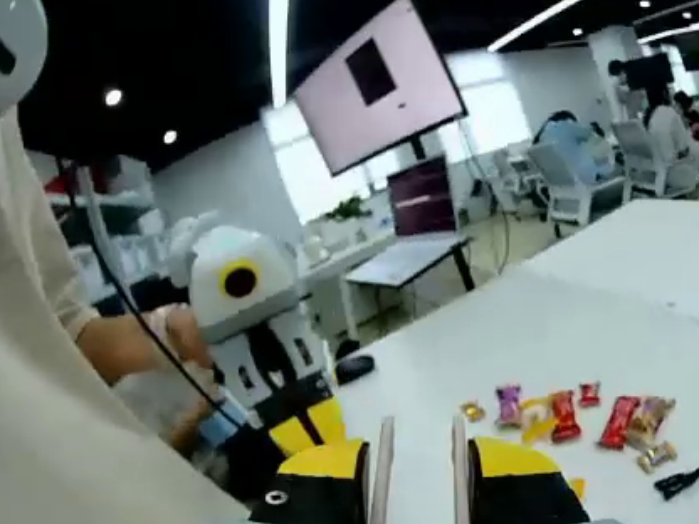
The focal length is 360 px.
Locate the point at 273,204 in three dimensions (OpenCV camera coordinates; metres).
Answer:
(-1.040, -0.770, 4.683)

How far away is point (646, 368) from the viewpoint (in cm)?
33.7

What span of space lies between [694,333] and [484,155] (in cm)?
511.5

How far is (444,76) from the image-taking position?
2.391ft

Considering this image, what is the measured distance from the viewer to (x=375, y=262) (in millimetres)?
1143

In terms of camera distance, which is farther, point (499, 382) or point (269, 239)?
point (499, 382)

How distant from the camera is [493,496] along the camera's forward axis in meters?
0.067

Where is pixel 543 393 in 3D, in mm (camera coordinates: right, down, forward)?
(262, 184, 415)

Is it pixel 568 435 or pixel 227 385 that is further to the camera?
pixel 568 435

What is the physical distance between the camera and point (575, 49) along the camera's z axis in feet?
15.171

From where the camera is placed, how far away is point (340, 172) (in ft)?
3.928

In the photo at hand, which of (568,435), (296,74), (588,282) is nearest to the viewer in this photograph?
(568,435)

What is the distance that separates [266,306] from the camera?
0.246m

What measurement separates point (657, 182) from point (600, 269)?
1752 millimetres

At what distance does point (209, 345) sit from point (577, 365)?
478mm

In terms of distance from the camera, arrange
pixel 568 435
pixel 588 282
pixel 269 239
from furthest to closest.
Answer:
pixel 588 282 → pixel 568 435 → pixel 269 239

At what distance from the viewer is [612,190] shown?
1.636m

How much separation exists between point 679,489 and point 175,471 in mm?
450

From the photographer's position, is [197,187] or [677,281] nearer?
[677,281]

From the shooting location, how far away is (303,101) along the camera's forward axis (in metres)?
1.143

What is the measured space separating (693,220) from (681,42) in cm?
229.3

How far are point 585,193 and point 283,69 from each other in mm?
2894

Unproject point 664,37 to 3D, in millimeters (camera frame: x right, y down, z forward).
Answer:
(4980, -4000, 3287)
